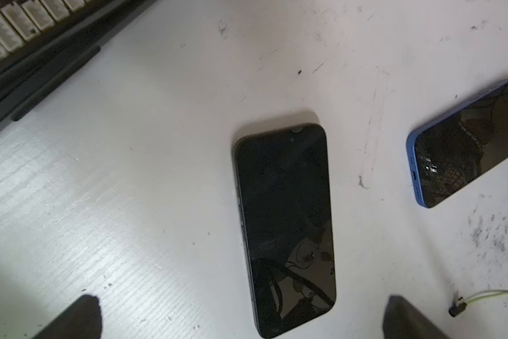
tool tip to the phone near <461, 144> along axis (centimeters) ... 18.0
the phone near <461, 144> horizontal side vs hand ... right
